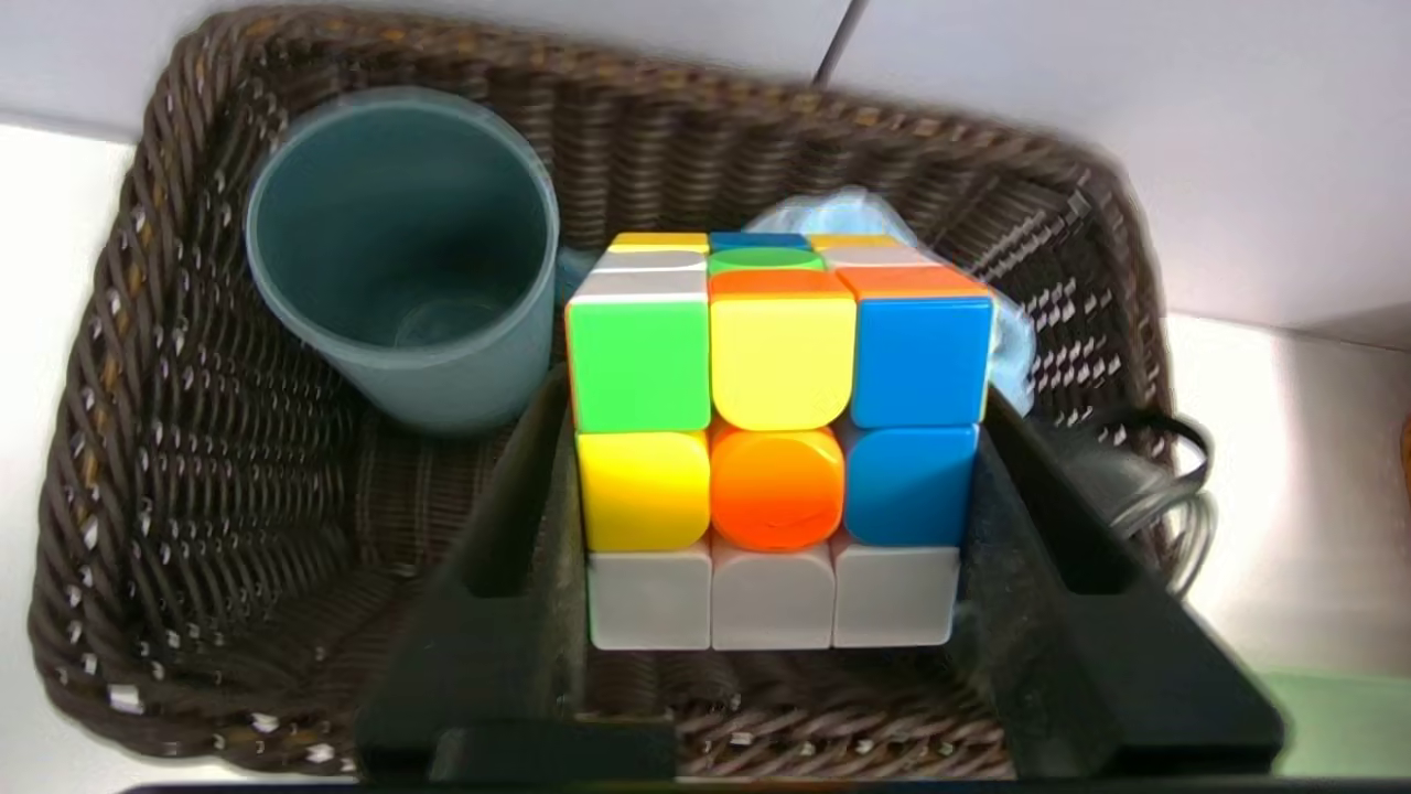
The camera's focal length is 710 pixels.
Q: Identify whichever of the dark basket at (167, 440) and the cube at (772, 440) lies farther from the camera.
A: The dark basket.
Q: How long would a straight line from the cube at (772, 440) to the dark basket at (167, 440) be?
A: Roughly 17.6 centimeters.
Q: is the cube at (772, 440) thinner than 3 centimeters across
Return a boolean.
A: True
